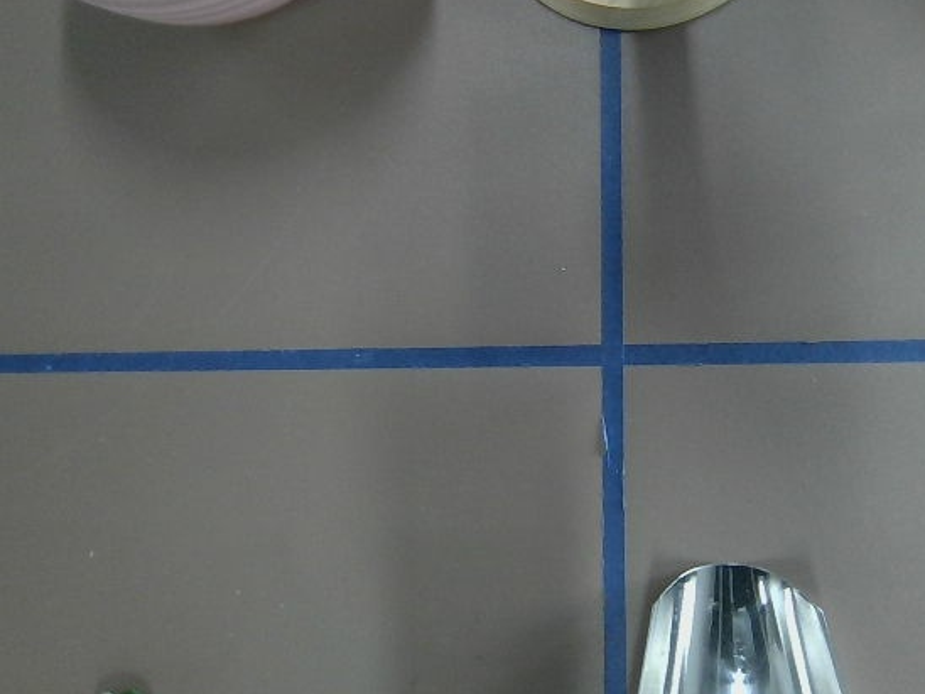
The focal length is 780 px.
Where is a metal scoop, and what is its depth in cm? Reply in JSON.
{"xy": [736, 672], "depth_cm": 32.8}
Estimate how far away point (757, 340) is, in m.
0.356
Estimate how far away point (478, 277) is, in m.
0.375
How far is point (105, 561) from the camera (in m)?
0.386
